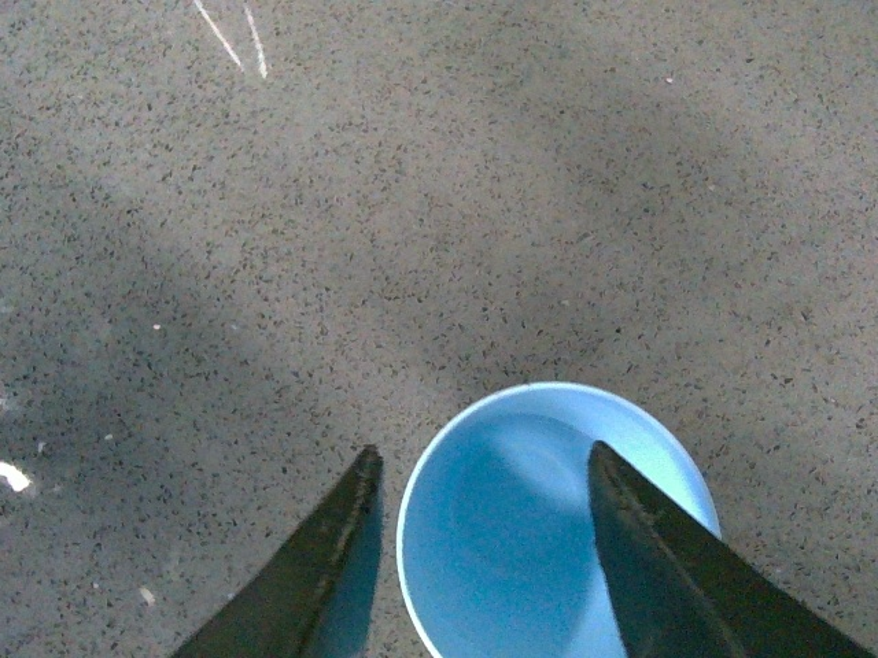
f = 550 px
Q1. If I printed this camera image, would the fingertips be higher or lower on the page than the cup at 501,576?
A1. In the camera image, the fingertips appear higher than the cup at 501,576.

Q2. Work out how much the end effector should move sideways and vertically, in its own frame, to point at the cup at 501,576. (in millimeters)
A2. To line the gripper up with the cup at 501,576 in its own frame, it should move 15 mm right and 108 mm down.

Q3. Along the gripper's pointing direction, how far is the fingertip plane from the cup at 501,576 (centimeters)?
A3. Close to 5.4 cm.

